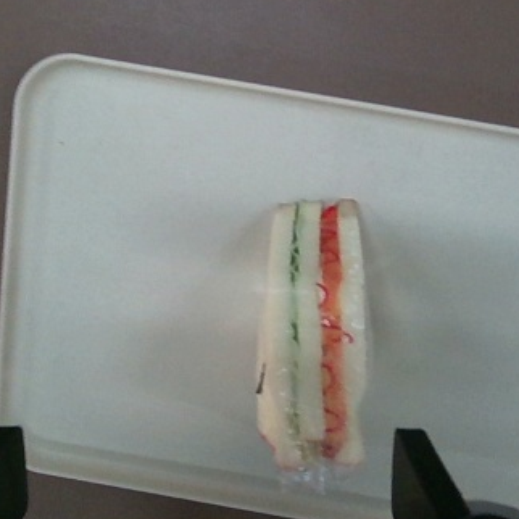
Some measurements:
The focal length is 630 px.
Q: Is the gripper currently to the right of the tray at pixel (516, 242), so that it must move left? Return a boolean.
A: false
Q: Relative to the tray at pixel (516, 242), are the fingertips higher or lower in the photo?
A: lower
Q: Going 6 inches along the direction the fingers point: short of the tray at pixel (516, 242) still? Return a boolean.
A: true
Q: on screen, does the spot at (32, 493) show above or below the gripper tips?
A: below
